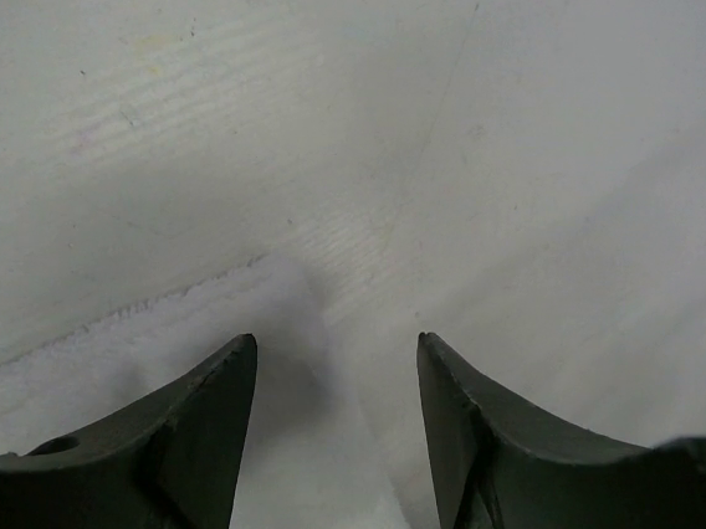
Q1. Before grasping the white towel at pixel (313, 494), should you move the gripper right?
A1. no

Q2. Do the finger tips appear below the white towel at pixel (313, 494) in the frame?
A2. no

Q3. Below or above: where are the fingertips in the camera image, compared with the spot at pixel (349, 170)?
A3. below

